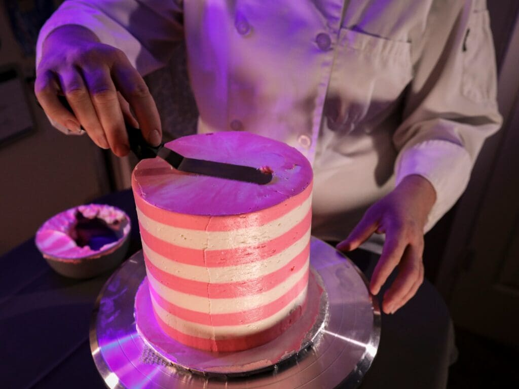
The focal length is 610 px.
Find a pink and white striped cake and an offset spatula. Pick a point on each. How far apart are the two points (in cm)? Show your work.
Pink and white striped cake: at (225, 242), depth ~ 53.0 cm
Offset spatula: at (189, 163), depth ~ 57.9 cm
Gap across the image ~ 8.0 cm
Depth gap = 57.9 - 53.0 = 4.9 cm
Distance = sqrt(gap across the image**2 + depth gap**2) = sqrt(8.0**2 + 4.9**2) = 9.4 cm
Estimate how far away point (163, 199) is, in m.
0.541
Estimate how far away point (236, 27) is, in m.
0.765
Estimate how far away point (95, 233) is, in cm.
76.6
